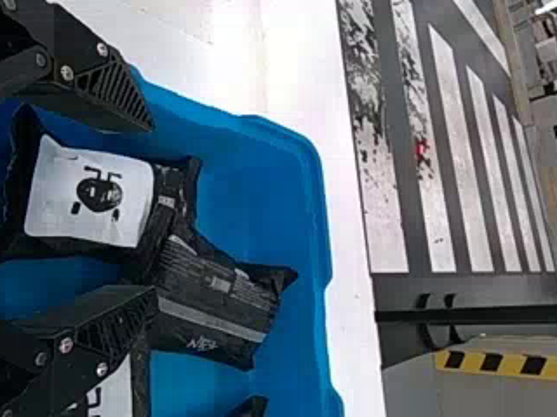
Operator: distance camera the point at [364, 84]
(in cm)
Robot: It's 226.4 cm away.
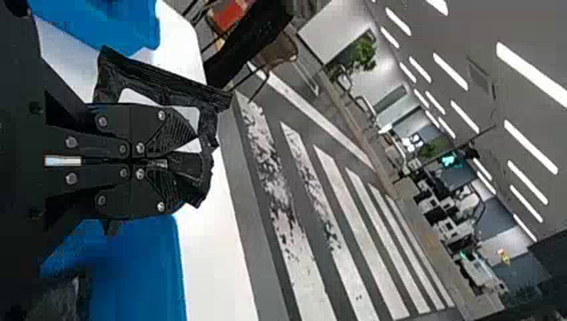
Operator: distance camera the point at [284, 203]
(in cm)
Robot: It's 237.3 cm away.
